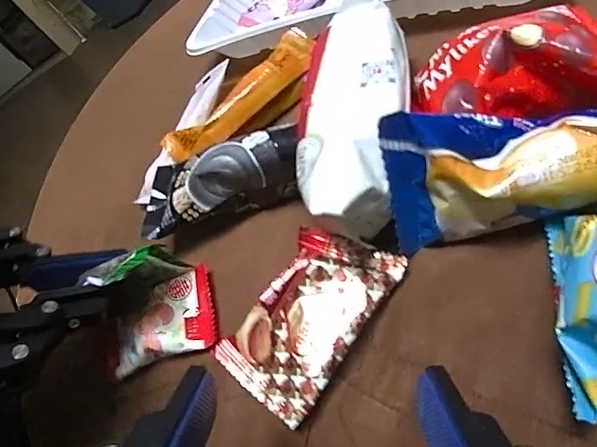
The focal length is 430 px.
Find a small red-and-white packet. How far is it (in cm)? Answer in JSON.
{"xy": [166, 318], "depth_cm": 19.2}
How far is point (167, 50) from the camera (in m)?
0.387
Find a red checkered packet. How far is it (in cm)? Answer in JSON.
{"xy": [312, 318], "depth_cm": 15.7}
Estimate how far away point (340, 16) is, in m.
0.185
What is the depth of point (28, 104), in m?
2.104
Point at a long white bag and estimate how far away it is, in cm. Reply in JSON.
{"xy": [353, 111], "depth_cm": 15.3}
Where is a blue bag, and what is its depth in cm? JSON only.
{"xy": [521, 173], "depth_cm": 12.6}
